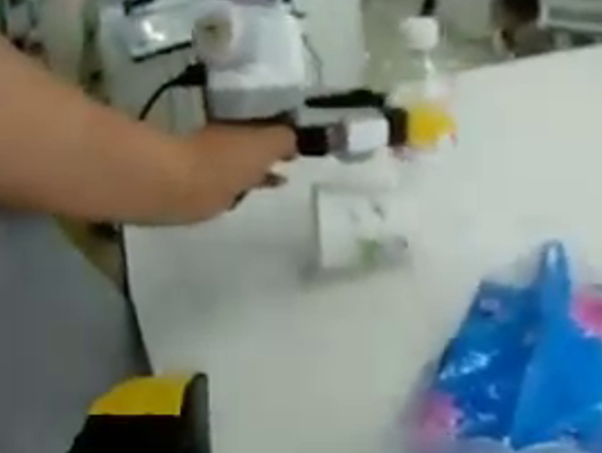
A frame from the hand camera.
### Under 700 mm from the camera, the spot at 524,120?
Options: No | Yes
Yes

### I'm trying to figure out if the spot at 224,64 or the spot at 558,145 is closer to the camera. Which?
Options: the spot at 224,64 | the spot at 558,145
the spot at 224,64

### Is the spot at 418,402 at a shallower depth than the spot at 149,215?
Options: Yes | No
Yes

### Tell me the distance between the camera and the spot at 585,354.
Options: 208 mm | 447 mm
208 mm

